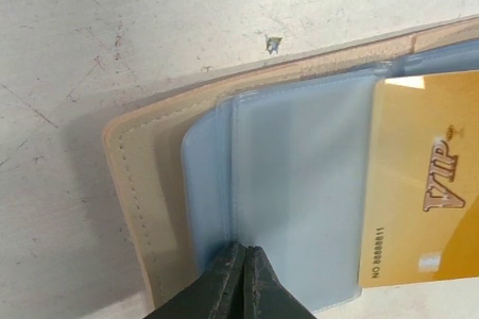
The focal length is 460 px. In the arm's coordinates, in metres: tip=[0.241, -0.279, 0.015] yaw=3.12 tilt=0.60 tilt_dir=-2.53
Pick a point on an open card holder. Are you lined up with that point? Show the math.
Open card holder: pixel (130, 190)
Where the gripper would land if lowered vertically: (233, 240)
Gap right in the image ≈ -0.032 m
Gap up in the image ≈ 0.029 m
Image right, in the arm's axes = (cos(yaw), sin(yaw)) = (cos(3.12), sin(3.12)) = (-1.000, 0.022)
Image up, in the arm's axes = (-sin(yaw), cos(yaw)) = (-0.022, -1.000)
Move = gap right × image right + gap up × image up = -0.032 × (-1.000, 0.022) + 0.029 × (-0.022, -1.000) = (0.031, -0.030) m
Goal = tip + move = (0.241, -0.279) + (0.031, -0.030) = (0.272, -0.309) m
Length of the move = √(0.031² + (-0.030)²) = 0.043 m
Lined up (within 0.02 m)? 0.043 ≥ 0.02, so no
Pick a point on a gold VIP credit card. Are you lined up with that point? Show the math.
Gold VIP credit card: pixel (449, 180)
Where the gripper would land if lowered vertically: (233, 240)
Gap right in the image ≈ 0.074 m
Gap up in the image ≈ 0.015 m
Image right, in the arm's axes = (cos(yaw), sin(yaw)) = (cos(3.12), sin(3.12)) = (-1.000, 0.022)
Image up, in the arm's axes = (-sin(yaw), cos(yaw)) = (-0.022, -1.000)
Move = gap right × image right + gap up × image up = 0.074 × (-1.000, 0.022) + 0.015 × (-0.022, -1.000) = (-0.074, -0.013) m
Goal = tip + move = (0.241, -0.279) + (-0.074, -0.013) = (0.167, -0.292) m
Length of the move = √((-0.074)² + (-0.013)²) = 0.075 m
Lined up (within 0.02 m)? 0.075 ≥ 0.02, so no
